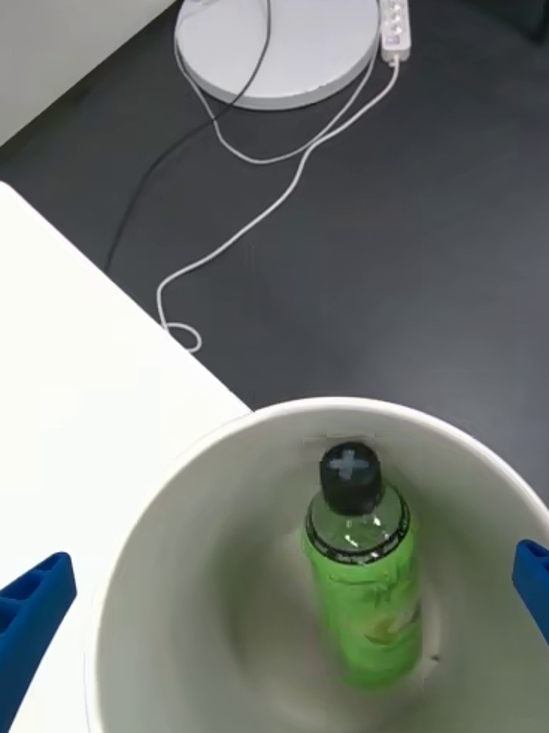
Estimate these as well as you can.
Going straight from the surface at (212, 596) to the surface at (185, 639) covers 0.036 m.
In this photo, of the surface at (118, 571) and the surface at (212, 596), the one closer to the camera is the surface at (118, 571).
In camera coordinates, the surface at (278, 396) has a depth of 1.282 m.
